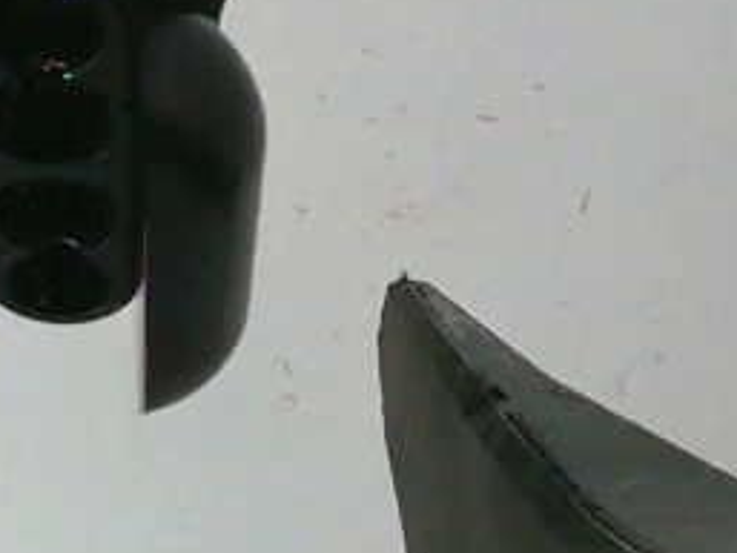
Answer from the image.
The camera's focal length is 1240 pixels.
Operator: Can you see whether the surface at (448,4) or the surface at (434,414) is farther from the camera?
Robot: the surface at (448,4)
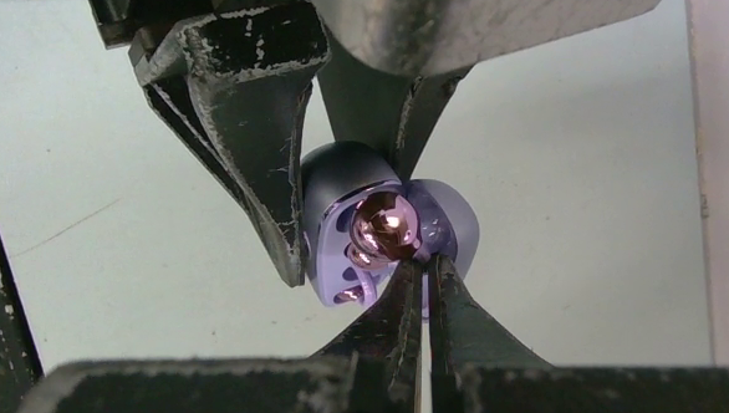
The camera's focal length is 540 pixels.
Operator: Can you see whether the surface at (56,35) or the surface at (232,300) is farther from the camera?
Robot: the surface at (232,300)
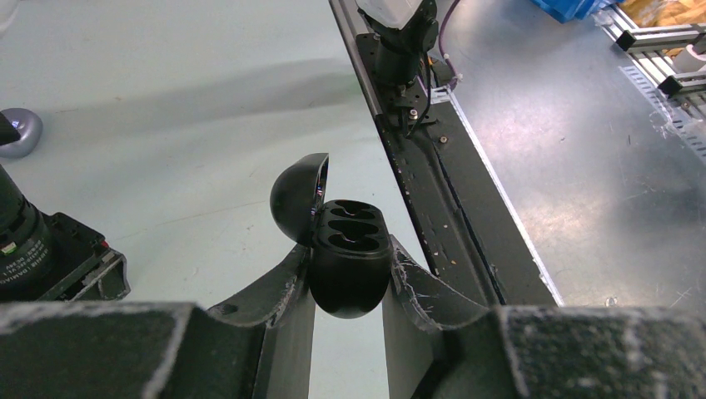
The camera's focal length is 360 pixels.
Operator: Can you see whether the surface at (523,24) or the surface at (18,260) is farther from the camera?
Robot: the surface at (523,24)
